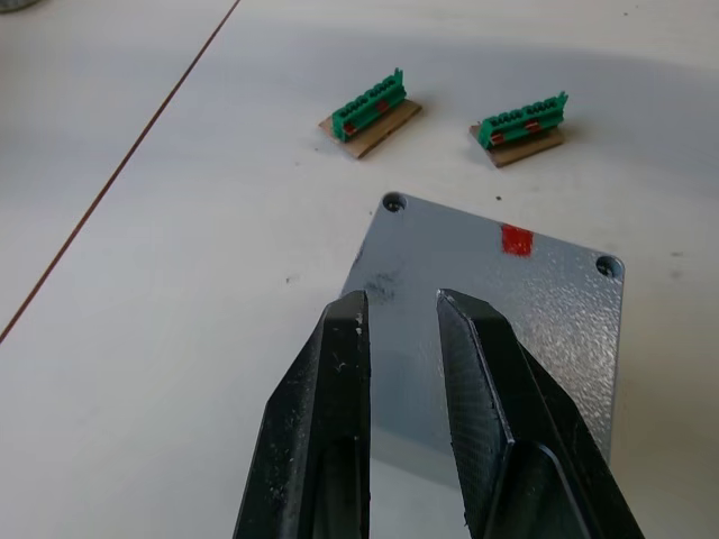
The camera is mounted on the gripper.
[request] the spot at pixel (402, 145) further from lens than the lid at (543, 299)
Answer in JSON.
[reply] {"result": true}
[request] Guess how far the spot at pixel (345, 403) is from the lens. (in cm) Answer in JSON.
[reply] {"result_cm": 6.2}
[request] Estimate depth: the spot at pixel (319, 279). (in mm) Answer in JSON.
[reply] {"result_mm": 187}
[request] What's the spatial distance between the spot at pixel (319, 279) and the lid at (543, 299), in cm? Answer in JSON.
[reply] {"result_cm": 9.3}
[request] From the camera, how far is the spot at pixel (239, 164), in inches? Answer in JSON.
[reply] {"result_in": 8.7}
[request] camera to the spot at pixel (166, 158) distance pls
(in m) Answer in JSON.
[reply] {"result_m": 0.221}
